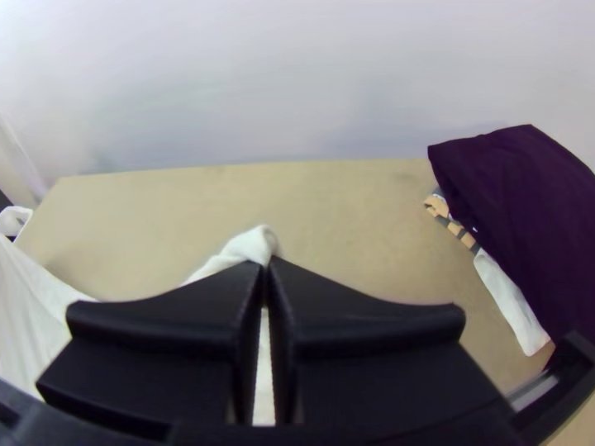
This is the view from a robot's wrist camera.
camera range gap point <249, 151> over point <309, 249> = 0.217 metres.
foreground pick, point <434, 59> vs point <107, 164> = Point <434, 59>.
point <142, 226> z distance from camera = 0.412 metres.
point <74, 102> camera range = 0.493 metres.
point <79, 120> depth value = 0.537 metres.
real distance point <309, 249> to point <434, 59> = 0.338 metres.
